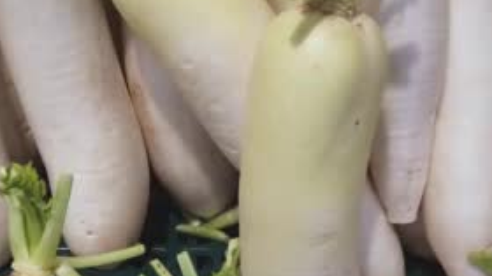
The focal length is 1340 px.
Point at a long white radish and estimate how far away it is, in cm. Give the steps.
Location: (176, 138)
Edge pixels: (123, 32), (218, 213)
Size in the image = sqrt((218 - 123)**2 + (213 - 32)**2) = 204 px
Physical size ~ 12.4 cm
Depth = focal length * physical size / size in the image = 1340 * 12.4 / 204 = 81.5 cm
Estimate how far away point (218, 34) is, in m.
0.73
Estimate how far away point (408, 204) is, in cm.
78.2
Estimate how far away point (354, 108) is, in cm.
69.6
